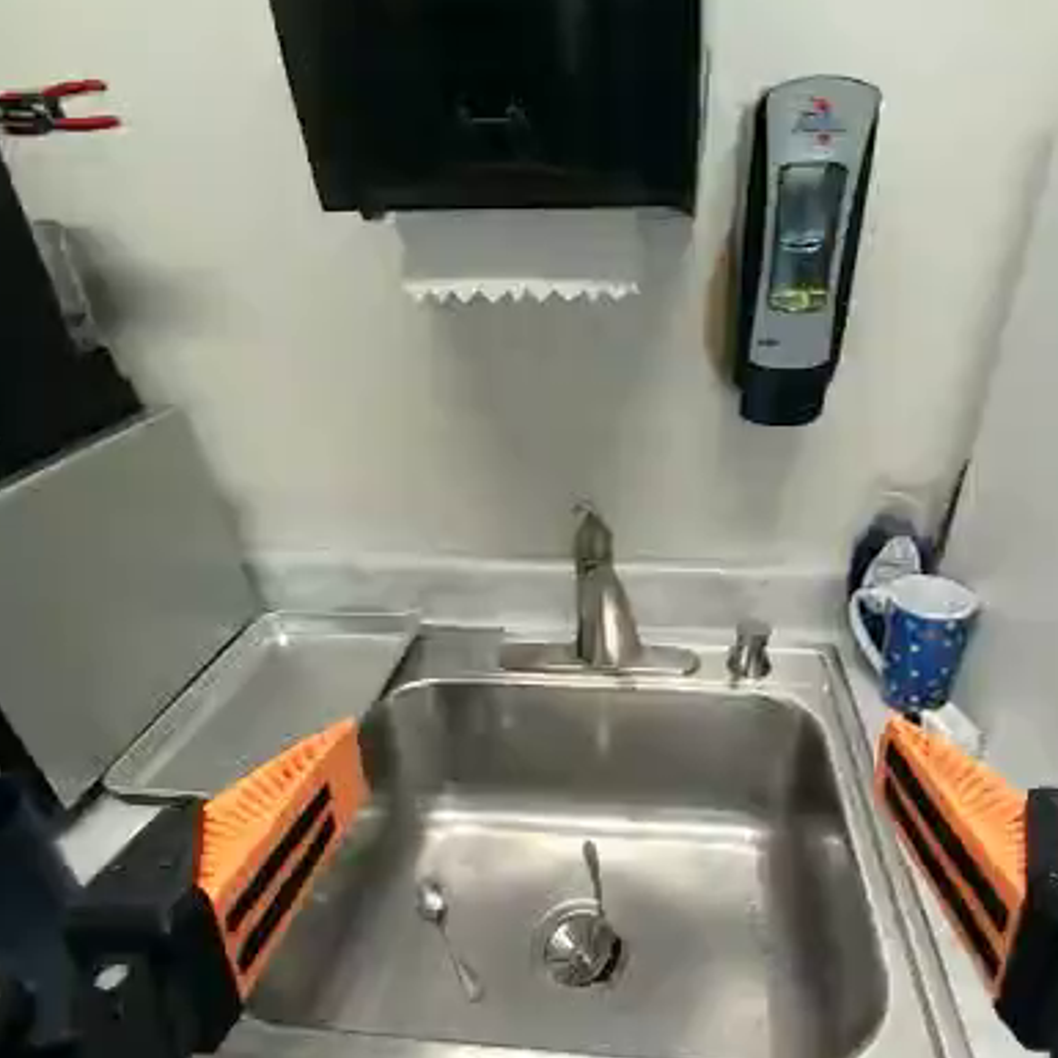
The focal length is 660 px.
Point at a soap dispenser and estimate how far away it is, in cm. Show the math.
Pixel: (806, 240)
Edges: (739, 243), (856, 257)
Size in pixels = √((856 − 739)² + (257 − 243)²) = 118 px
Physical size ≈ 11.0 cm
Depth = focal length × physical size / size in pixels = 660 × 11.0 / 118 = 61.5 cm
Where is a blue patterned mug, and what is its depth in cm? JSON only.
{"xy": [924, 644], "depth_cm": 69.4}
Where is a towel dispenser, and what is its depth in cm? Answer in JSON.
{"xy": [485, 64], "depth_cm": 44.7}
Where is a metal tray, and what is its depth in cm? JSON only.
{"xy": [273, 696], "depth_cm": 80.8}
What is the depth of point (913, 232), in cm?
66.6
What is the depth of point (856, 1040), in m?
0.515
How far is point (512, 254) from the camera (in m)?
0.545
